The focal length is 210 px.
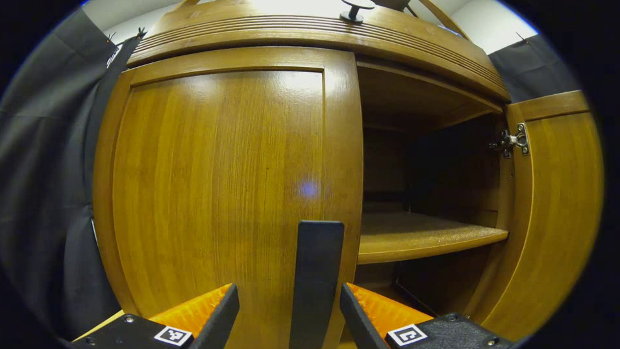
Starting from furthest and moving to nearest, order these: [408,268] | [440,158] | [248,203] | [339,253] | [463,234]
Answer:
[408,268], [440,158], [463,234], [248,203], [339,253]

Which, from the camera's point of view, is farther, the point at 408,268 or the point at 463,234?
the point at 408,268

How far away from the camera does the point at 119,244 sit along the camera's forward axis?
0.462 ft

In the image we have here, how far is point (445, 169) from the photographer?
38.7cm

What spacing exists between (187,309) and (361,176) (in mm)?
170

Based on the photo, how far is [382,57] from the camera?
0.624ft

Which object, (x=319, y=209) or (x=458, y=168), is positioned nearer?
(x=319, y=209)

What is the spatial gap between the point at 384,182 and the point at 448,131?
9.27 inches

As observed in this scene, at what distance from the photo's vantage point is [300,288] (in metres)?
0.130

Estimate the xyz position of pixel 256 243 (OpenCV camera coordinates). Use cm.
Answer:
(-4.5, 6.6, 16.3)

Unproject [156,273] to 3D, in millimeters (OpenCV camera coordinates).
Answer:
(-158, 116, 147)

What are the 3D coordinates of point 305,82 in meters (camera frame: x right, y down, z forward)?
(-0.002, -0.096, 0.173)

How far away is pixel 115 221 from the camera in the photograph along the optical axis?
0.142 metres

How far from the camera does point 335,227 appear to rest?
13.5cm

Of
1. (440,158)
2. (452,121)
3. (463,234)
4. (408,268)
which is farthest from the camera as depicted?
(408,268)

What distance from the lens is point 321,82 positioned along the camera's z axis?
0.575 ft

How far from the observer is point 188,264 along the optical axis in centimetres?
15.4

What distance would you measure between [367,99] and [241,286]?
13.63 inches

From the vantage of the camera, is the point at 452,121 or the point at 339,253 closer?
the point at 339,253

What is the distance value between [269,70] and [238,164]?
0.348 feet

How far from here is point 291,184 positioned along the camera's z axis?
0.169 metres

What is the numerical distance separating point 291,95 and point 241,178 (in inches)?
3.64

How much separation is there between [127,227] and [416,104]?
44.7cm
